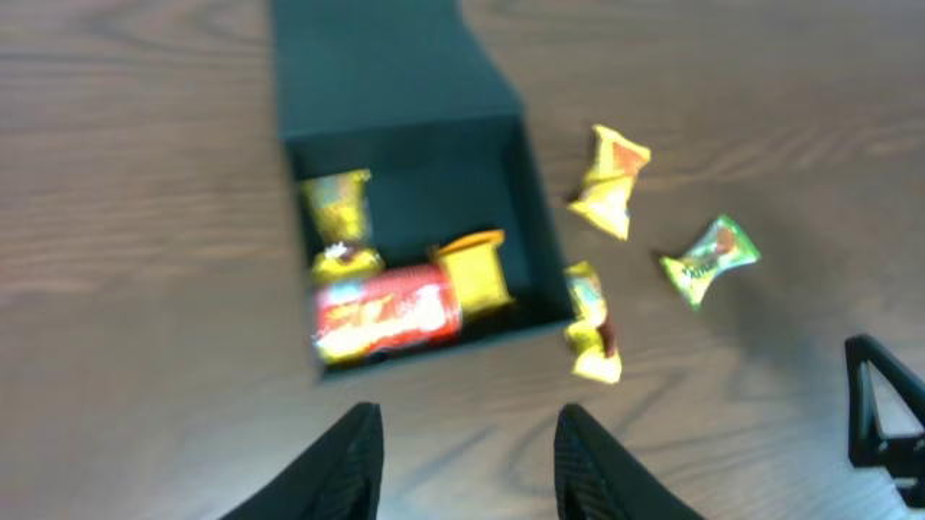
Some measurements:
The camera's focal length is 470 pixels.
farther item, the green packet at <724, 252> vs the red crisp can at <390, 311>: green packet
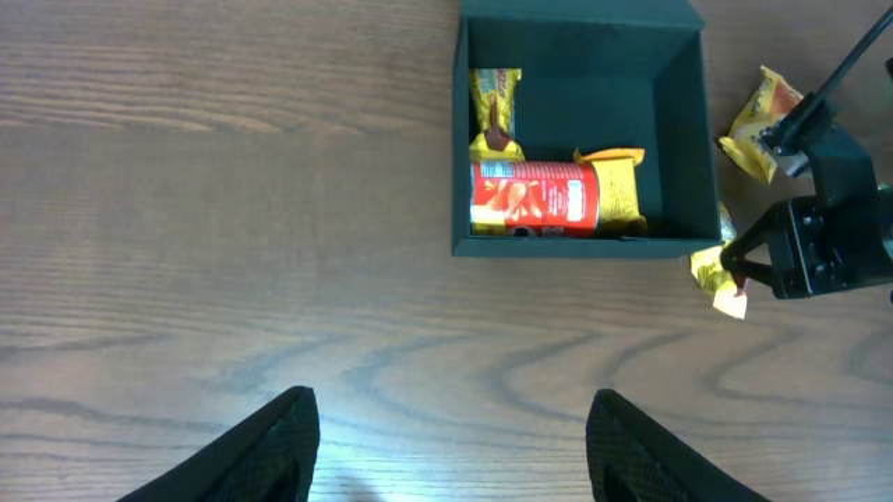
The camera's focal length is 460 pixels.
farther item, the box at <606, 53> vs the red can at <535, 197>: box
